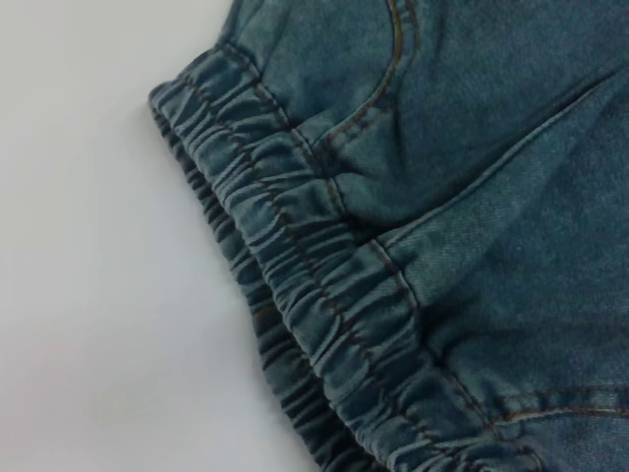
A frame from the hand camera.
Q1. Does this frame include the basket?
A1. no

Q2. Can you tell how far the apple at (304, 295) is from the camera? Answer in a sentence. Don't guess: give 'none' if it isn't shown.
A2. none

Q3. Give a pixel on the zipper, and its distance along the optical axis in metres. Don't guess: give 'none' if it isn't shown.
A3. none

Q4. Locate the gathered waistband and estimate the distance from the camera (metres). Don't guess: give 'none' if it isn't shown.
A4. (325, 296), 0.232 m

